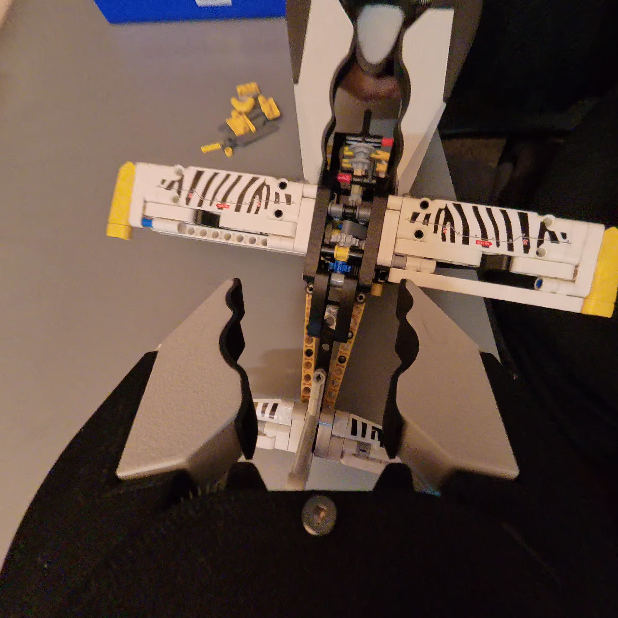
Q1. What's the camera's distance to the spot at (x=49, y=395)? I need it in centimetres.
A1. 24.5

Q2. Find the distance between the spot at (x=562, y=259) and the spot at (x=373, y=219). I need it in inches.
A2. 3.9

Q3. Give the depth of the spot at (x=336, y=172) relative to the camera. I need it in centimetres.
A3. 18.2

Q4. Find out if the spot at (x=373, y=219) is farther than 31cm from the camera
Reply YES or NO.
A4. NO

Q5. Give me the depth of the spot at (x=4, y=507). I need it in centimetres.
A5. 22.3

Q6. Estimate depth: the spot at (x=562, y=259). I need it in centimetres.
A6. 14.5

